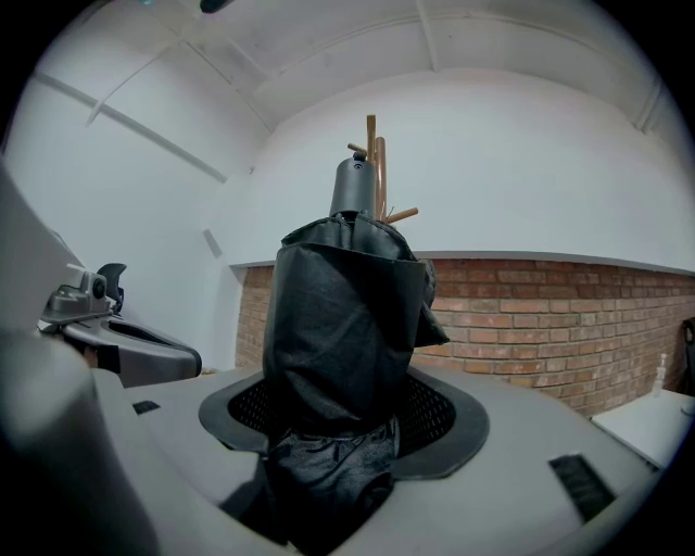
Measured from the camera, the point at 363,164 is 11.8cm away.
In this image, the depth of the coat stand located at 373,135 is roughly 17.9cm.
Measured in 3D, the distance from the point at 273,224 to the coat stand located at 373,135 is 89.3cm.
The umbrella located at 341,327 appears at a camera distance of 6.0cm.
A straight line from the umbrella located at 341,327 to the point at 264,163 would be 176.3cm long.
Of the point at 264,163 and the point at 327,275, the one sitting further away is the point at 264,163.
